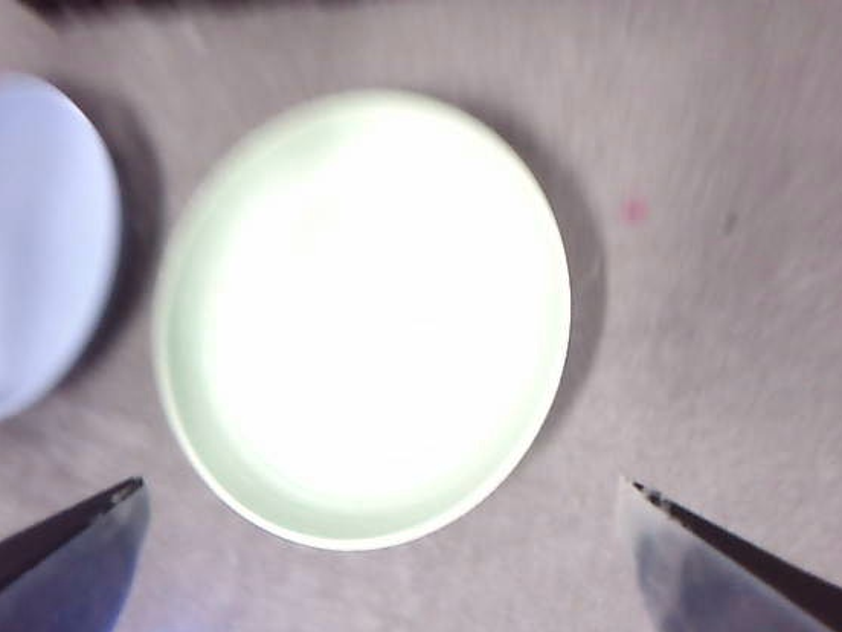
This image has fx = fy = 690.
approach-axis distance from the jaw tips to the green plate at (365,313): 19.7 cm.
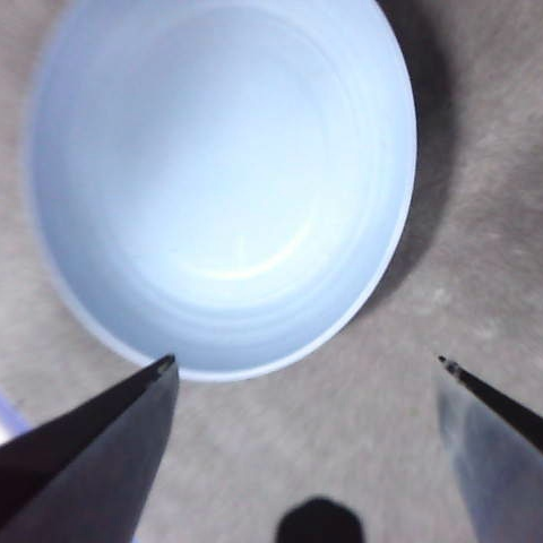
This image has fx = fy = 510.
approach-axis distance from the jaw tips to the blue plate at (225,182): 13.0 cm.
